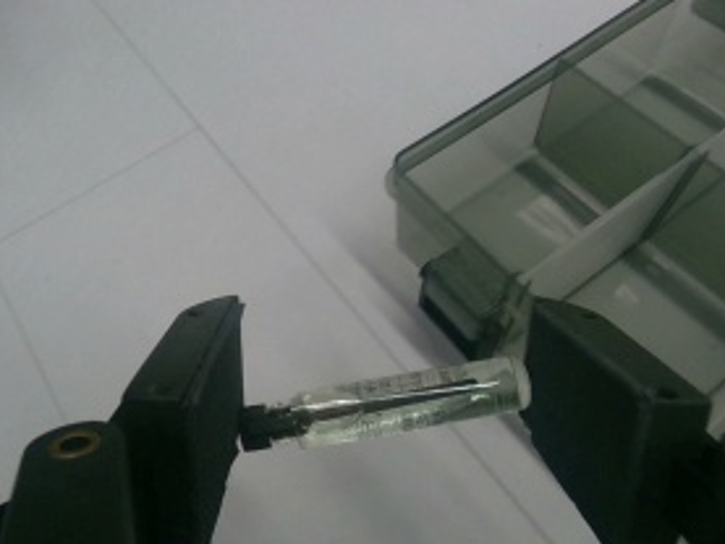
Work out how long the vial at pixel (383, 406) is. Roughly is fine. around 43 millimeters
Give me the depth of the vial at pixel (383, 406). Roughly is fine. around 83 millimeters
